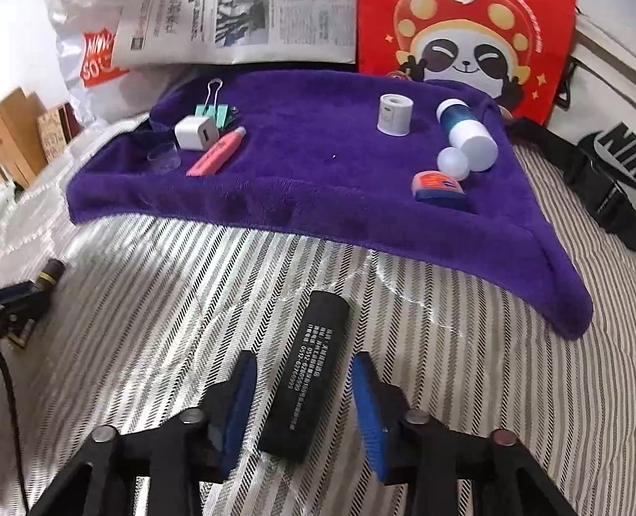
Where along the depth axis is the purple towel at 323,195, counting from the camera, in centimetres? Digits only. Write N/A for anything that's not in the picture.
14.8
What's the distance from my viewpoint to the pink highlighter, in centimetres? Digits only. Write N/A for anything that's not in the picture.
21.6
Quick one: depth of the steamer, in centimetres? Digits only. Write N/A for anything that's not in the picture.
N/A
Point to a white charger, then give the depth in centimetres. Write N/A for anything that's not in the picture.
196,134, 22.5 centimetres
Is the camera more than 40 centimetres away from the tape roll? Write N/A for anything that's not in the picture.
no
